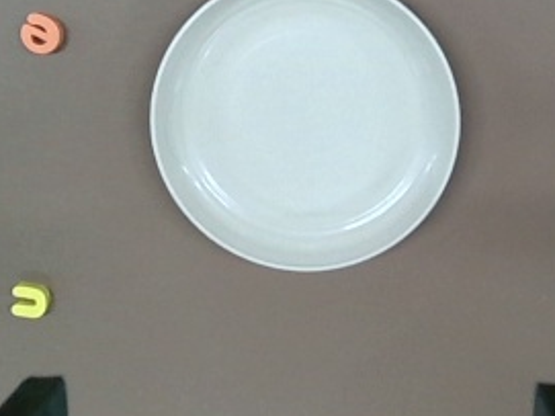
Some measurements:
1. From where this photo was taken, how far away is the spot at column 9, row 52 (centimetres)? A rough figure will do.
Its depth is about 54 cm.
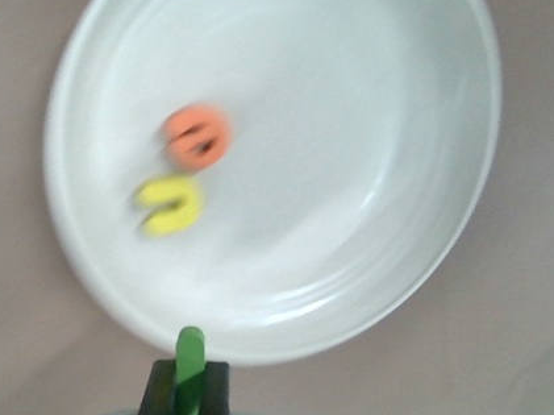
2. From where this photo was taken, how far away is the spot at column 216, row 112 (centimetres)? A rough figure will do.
Its depth is about 21 cm.
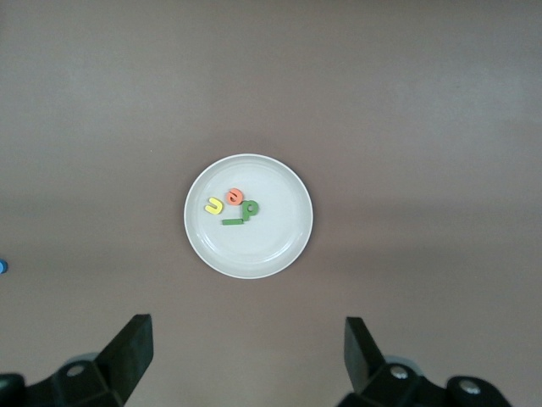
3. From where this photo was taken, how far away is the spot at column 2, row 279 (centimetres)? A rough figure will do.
Its depth is about 55 cm.
